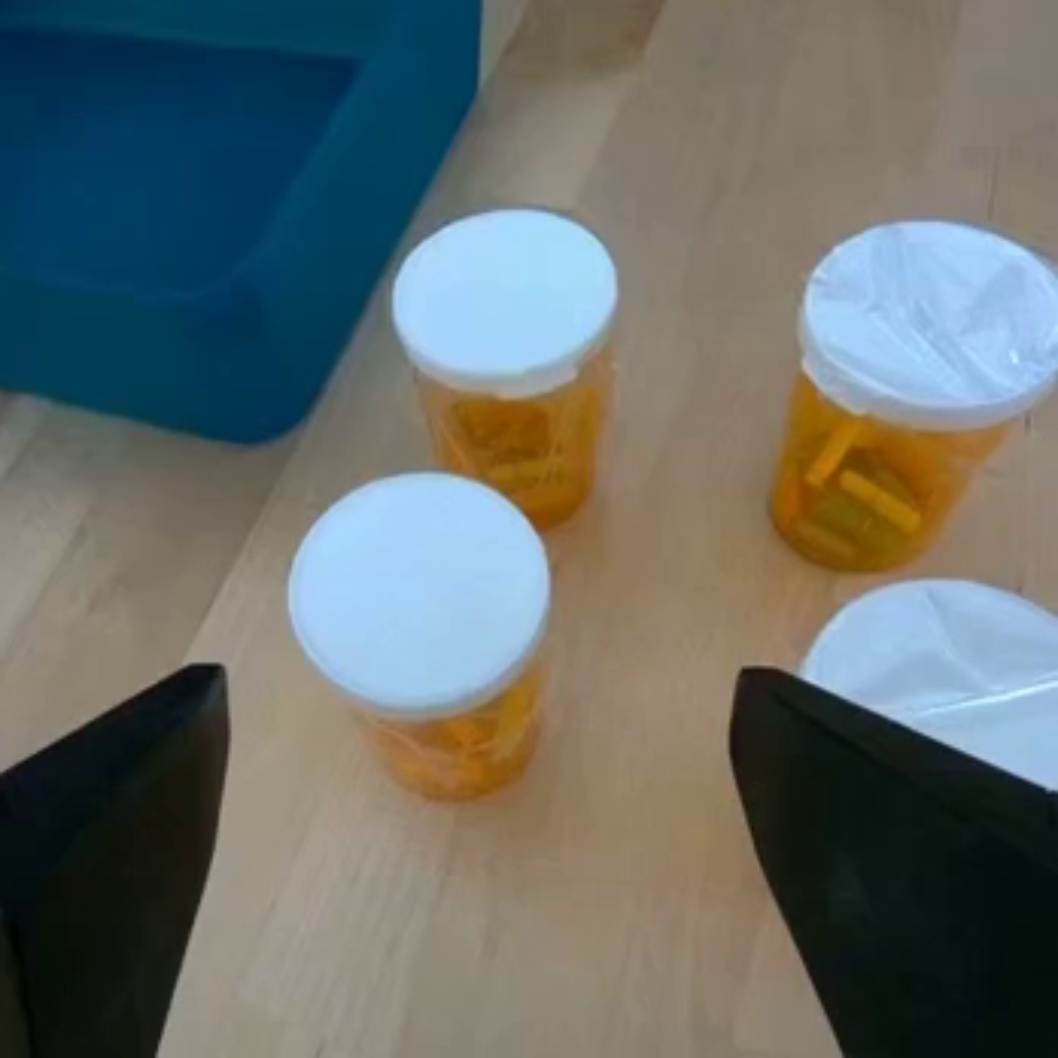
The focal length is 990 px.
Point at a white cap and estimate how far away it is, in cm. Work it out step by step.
Location: (421, 579)
Endpoints: (290, 597), (548, 597)
Size in pixels = 548 - 290 = 258 px
Actual size ~ 4.4 cm
Depth = focal length * actual size / size in pixels = 990 * 4.4 / 258 = 16.9 cm
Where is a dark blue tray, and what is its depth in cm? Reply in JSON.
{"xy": [62, 199], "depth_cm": 34.5}
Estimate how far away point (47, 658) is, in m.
0.252
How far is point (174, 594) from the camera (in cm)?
25.6
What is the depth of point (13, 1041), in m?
0.064
